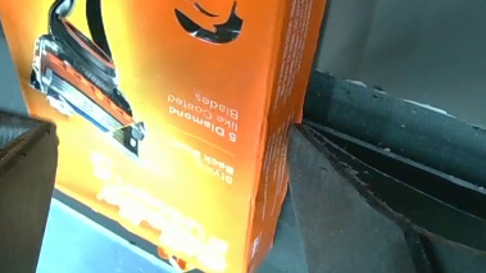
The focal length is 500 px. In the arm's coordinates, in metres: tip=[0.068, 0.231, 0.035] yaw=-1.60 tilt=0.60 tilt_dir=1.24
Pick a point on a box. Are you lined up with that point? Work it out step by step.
Box: pixel (162, 31)
Spot straight below the gripper: (172, 130)
Error right in the picture ≈ -0.003 m
Error up in the picture ≈ 0.035 m
Picture right, in the arm's axes = (cos(yaw), sin(yaw)) = (cos(-1.60), sin(-1.60)) = (-0.029, -1.000)
Picture up, in the arm's axes = (-sin(yaw), cos(yaw)) = (1.000, -0.029)
Move = error right · picture right + error up · picture up = -0.003 · (-0.029, -1.000) + 0.035 · (1.000, -0.029) = (0.035, 0.002) m
Goal = tip + move = (0.068, 0.231) + (0.035, 0.002) = (0.103, 0.233) m
Length of the move = √(0.035² + 0.002²) = 0.035 m
Lined up (within 0.02 m)? 0.035 ≥ 0.02, so no
